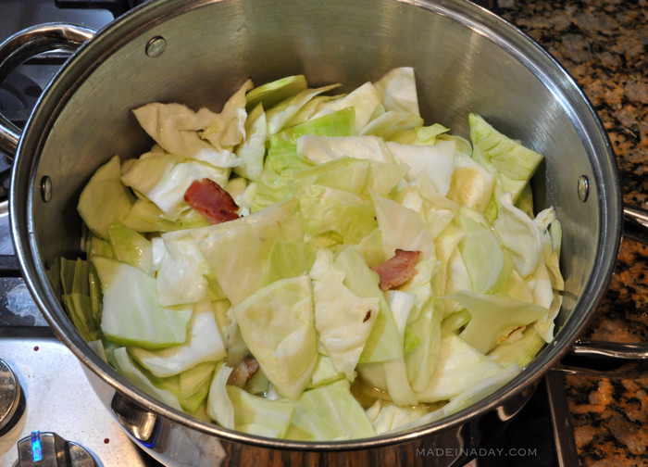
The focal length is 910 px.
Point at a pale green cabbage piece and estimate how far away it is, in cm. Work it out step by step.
Location: (230, 240)
Edges: (207, 264), (295, 204)
Apparent size = sqrt((295 - 207)^2 + (264 - 204)^2) = 107 px
Actual size ≈ 5.2 cm
Distance from the camera = focal length * actual size / apparent size = 910 * 5.2 / 107 = 44.2 cm
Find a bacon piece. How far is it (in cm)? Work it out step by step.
Location: (211, 201)
Edges: (189, 187), (237, 218)
Apparent size = sqrt((237 - 189)^2 + (218 - 187)^2) = 57 px
Actual size ≈ 3.0 cm
Distance from the camera = focal length * actual size / apparent size = 910 * 3.0 / 57 = 47.9 cm
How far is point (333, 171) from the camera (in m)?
0.469
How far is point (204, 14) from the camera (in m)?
0.471
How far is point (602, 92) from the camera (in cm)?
56.2
